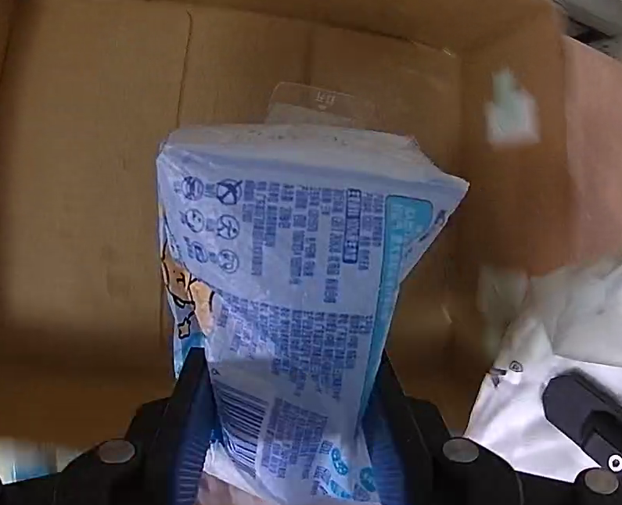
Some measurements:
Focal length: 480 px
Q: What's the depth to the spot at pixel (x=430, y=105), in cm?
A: 28.5 cm
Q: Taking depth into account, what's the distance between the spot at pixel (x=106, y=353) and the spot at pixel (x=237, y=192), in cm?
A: 19.4 cm
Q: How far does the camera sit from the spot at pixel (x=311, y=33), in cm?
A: 26.2 cm
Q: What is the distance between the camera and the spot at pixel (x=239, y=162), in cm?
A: 8.2 cm
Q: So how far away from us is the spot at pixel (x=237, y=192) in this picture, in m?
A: 0.083 m
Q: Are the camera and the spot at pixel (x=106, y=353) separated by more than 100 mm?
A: yes
